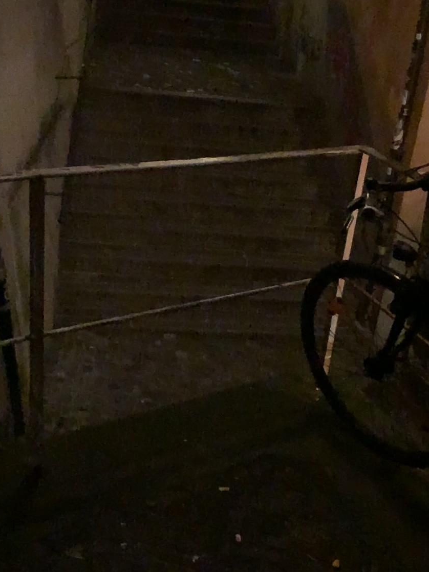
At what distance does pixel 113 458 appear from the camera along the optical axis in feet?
8.15

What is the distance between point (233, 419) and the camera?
8.99 ft

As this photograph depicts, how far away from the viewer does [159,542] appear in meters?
2.15

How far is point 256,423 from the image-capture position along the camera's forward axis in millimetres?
2728

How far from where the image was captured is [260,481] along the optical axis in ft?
8.02

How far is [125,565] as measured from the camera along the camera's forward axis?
2.05 m
